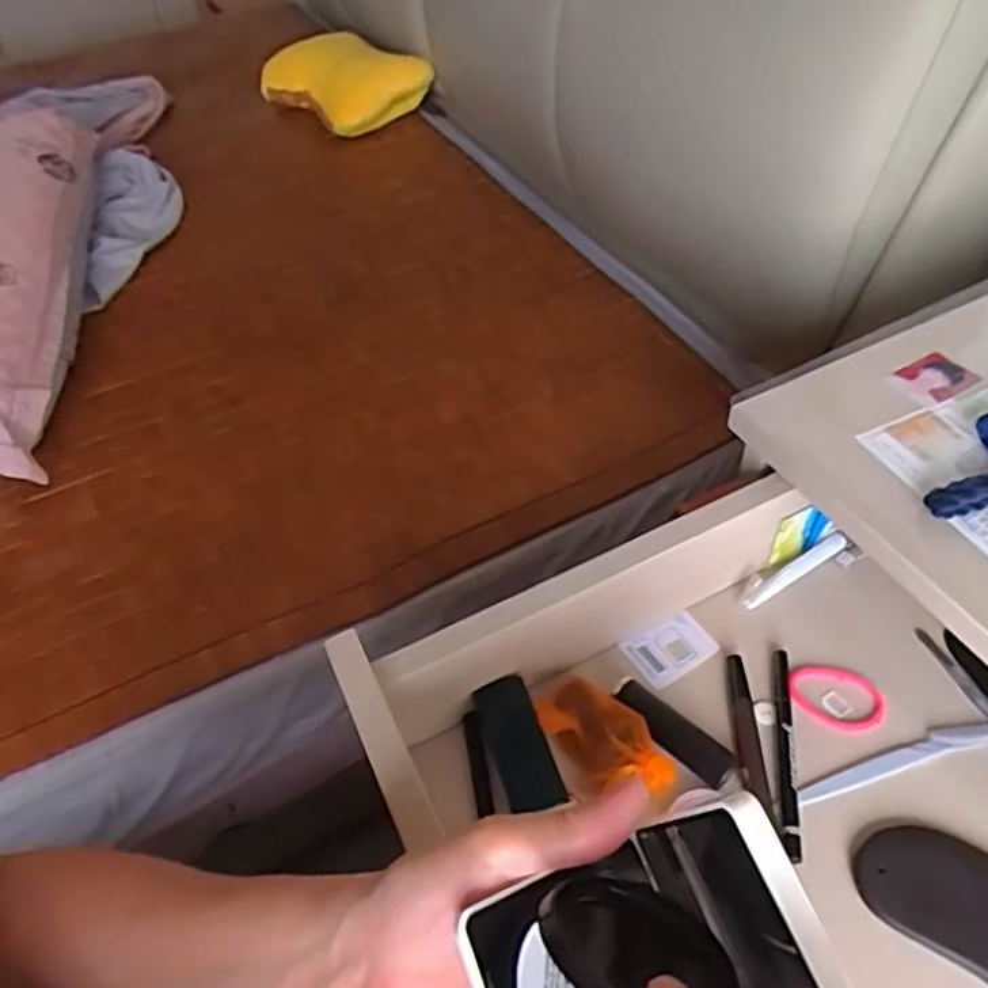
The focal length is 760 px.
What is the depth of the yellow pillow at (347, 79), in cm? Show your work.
Opposite edges: (270, 58), (415, 109)
Actual size parallel to the image plane ≈ 27.1 cm
Size in pixels = √((415 − 270)² + (109 − 58)²) = 154 px
Depth = focal length × actual size / size in pixels = 760 × 27.1 / 154 = 133.7 cm
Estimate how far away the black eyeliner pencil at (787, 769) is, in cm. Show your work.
Opposite edges: (777, 649), (791, 860)
Actual size parallel to the image plane ≈ 12.2 cm
Size in pixels = √((791 − 777)² + (860 − 649)²) = 211 px
Depth = focal length × actual size / size in pixels = 760 × 12.2 / 211 = 43.9 cm
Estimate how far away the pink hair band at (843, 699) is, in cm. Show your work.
Opposite edges: (788, 675), (884, 718)
Actual size parallel to the image plane ≈ 6.4 cm
Size in pixels = √((884 − 788)² + (718 − 675)²) = 105 px
Depth = focal length × actual size / size in pixels = 760 × 6.4 / 105 = 46.3 cm
